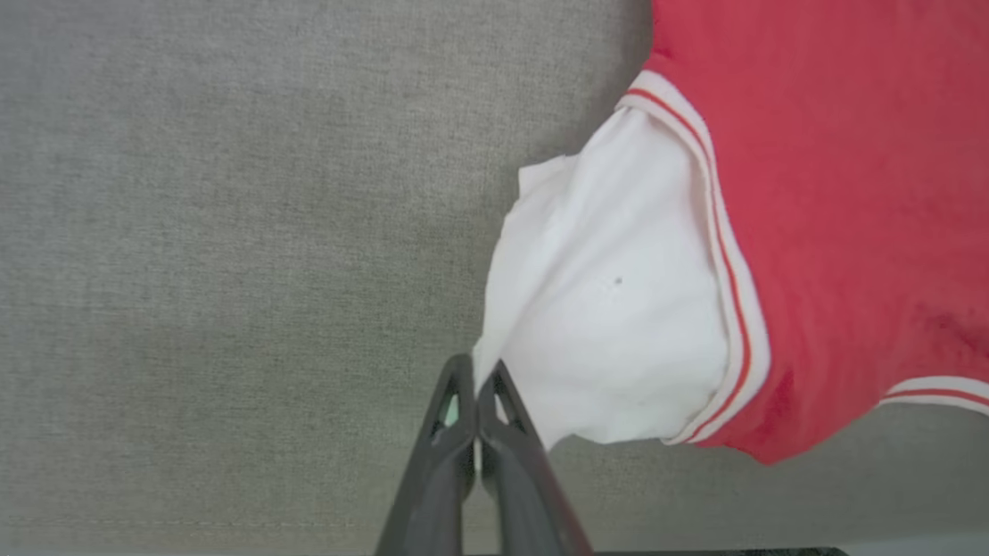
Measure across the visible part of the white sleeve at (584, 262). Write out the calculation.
Actual size ≈ 10.0 cm
Endpoints: (566, 157), (615, 441)
Size in pixels = √((615 - 566)² + (441 - 157)²) = 288 px
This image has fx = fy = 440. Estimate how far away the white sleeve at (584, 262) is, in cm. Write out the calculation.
Distance = focal length · actual size / size in pixels = 440 · 10.0 / 288 = 15.3 cm
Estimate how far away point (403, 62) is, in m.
0.172
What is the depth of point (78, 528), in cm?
15.9
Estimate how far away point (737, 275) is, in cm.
16.2
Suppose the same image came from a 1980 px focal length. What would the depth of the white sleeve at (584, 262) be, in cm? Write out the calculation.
Distance = focal length · actual size / size in pixels = 1980 · 10.0 / 288 = 68.8 cm
